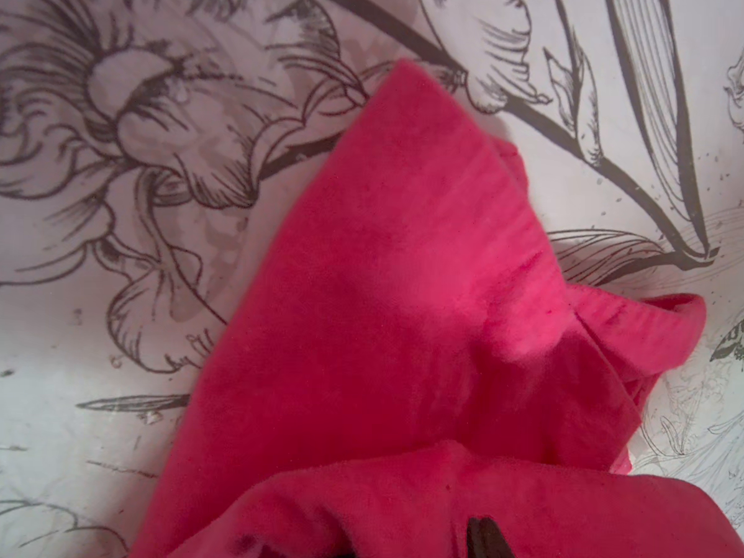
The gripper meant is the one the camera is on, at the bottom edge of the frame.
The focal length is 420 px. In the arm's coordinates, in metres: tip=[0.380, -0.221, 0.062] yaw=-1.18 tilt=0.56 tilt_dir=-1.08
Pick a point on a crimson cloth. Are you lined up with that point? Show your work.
Crimson cloth: at (423, 388)
Spot straight below the gripper: (343, 416)
Gap right in the picture ≈ 0.024 m
Gap up in the picture ≈ 0.005 m
Picture right, in the arm's axes = (cos(yaw), sin(yaw)) = (cos(-1.18), sin(-1.18)) = (0.381, -0.925)
Picture up, in the arm's axes = (-sin(yaw), cos(yaw)) = (0.925, 0.381)
Move = gap right × picture right + gap up × picture up = 0.024 × (0.381, -0.925) + 0.005 × (0.925, 0.381) = (0.014, -0.020) m
Target = tip + move = (0.380, -0.221) + (0.014, -0.020) = (0.394, -0.241) m
Distance to move = √(0.014² + (-0.020)²) = 0.024 m
Lined up (within 0.02 m)? 0.024 ≥ 0.02, so no
